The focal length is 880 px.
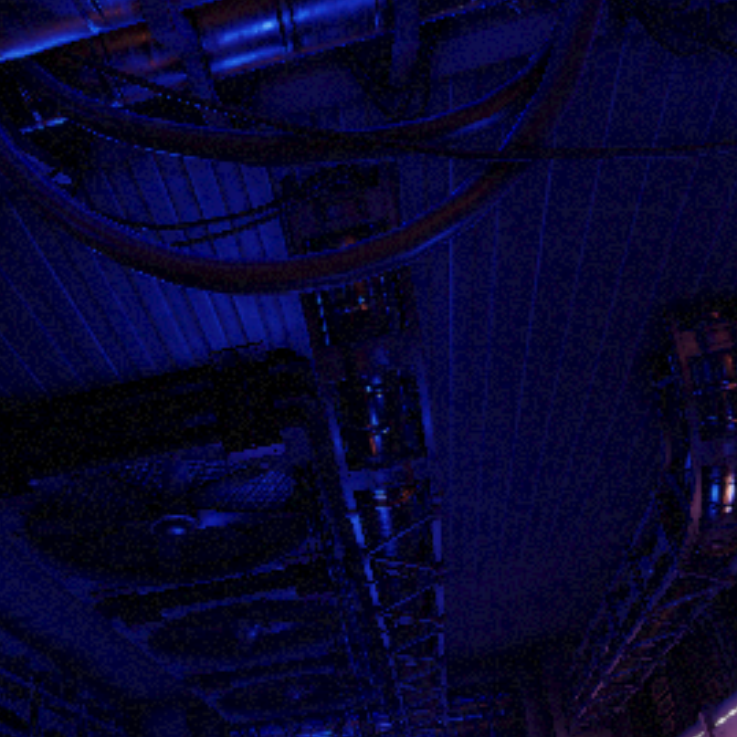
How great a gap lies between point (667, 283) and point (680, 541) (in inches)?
157

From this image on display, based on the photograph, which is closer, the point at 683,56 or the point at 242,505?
the point at 683,56

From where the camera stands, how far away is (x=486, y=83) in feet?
29.9

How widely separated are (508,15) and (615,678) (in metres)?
16.8

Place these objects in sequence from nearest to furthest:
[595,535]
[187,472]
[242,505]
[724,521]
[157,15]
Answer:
[157,15] → [187,472] → [724,521] → [242,505] → [595,535]

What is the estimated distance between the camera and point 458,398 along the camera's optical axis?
45.6 feet

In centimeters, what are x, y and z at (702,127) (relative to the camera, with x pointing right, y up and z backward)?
(331, 234, -1023)

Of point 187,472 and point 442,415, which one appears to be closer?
point 187,472

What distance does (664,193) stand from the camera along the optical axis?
1095 centimetres

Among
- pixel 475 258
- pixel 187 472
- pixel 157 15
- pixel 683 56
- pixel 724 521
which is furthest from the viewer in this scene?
pixel 724 521

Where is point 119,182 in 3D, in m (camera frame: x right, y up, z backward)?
(-2.59, 1.84, -9.07)

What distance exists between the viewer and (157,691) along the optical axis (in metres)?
25.5

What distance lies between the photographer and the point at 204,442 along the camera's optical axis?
37.0 ft

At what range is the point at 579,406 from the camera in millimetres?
14777

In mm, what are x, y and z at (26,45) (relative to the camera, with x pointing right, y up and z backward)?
(-2121, 1936, -5479)

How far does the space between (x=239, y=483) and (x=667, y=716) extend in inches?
862

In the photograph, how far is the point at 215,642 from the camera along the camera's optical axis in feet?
65.8

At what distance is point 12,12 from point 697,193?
818 cm

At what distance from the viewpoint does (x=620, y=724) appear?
87.7 feet

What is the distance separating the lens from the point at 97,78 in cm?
659

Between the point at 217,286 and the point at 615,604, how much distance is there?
15349 millimetres

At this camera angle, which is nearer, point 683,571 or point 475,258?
point 475,258

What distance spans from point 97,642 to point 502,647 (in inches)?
495
